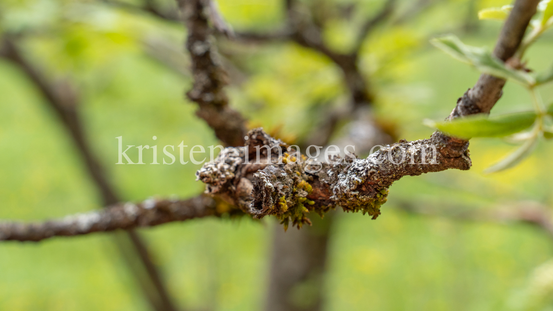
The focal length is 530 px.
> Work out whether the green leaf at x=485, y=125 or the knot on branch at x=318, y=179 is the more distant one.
the knot on branch
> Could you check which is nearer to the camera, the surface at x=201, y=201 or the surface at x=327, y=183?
the surface at x=327, y=183
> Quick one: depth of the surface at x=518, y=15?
276 millimetres
